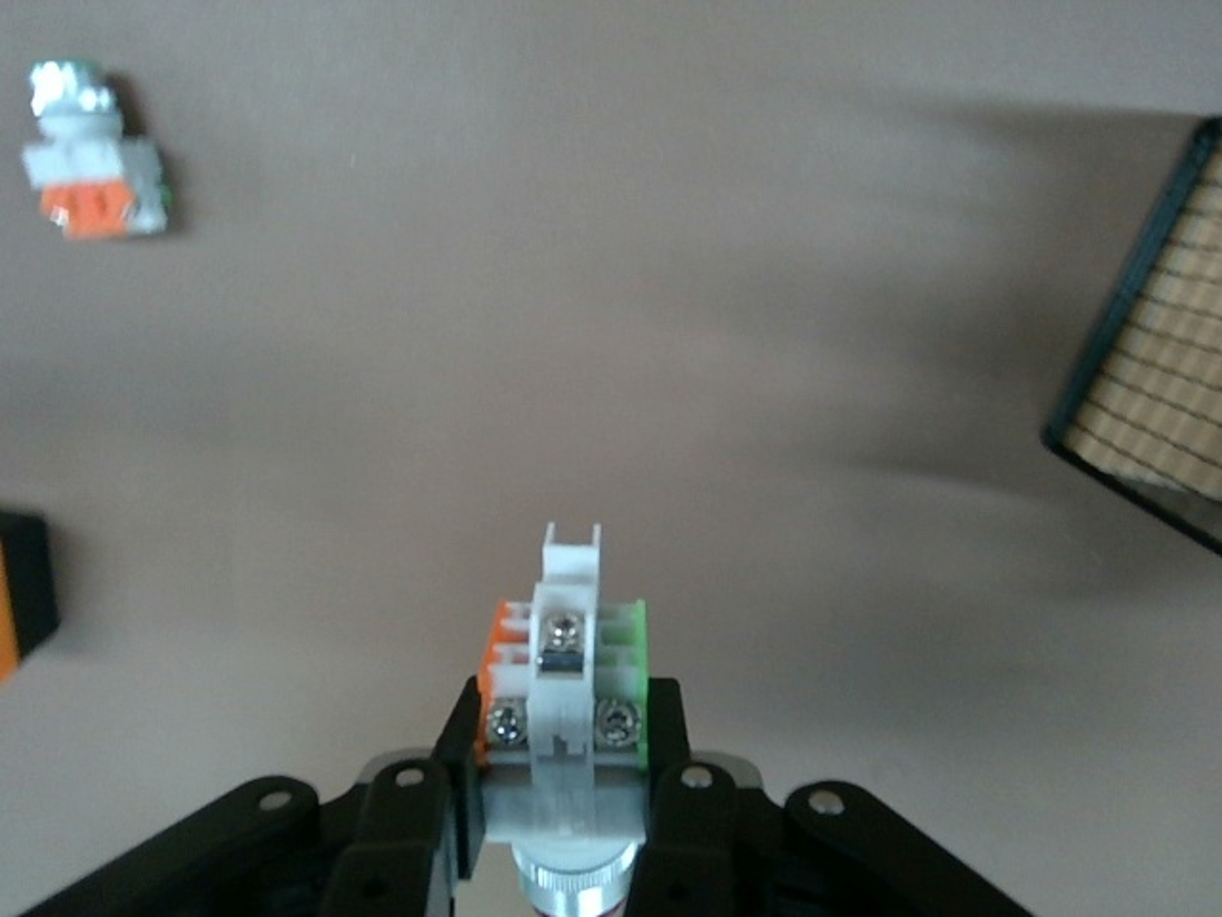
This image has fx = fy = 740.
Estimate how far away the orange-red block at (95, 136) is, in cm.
29.3
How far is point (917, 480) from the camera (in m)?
0.38
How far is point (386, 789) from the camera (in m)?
0.11
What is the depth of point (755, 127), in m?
0.32
